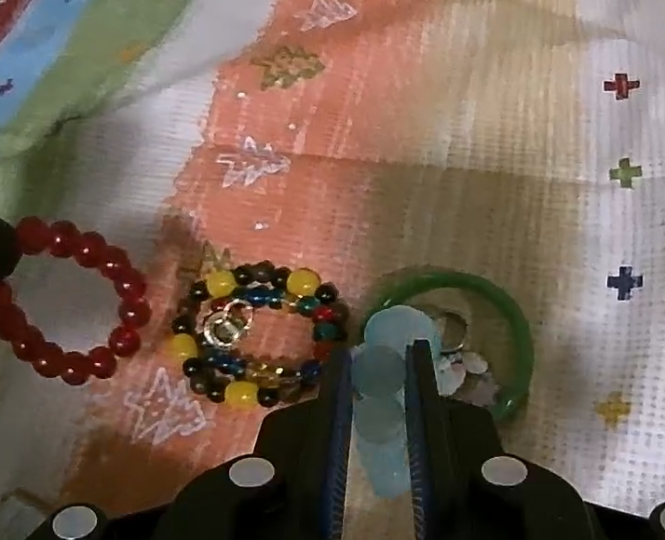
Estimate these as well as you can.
What distance is the spot at pixel x=100, y=63 from the camera at? Tell me briefly.
Approximately 38.3 centimeters.
What distance is the spot at pixel x=590, y=236 from the camera at? Tell me briefly.
Approximately 23.9 centimeters.
What distance is the spot at pixel x=111, y=452 from the camera at? Tell me briefly.
Approximately 24.0 centimeters.
What distance is the spot at pixel x=524, y=324 from the camera at? Tell me briefly.
Approximately 22.3 centimeters.
What distance is the spot at pixel x=598, y=18 from the camera at? Tell me briefly.
Approximately 30.7 centimeters.
What distance is the spot at pixel x=561, y=427 from the camera at? Tell me briefly.
Approximately 20.6 centimeters.
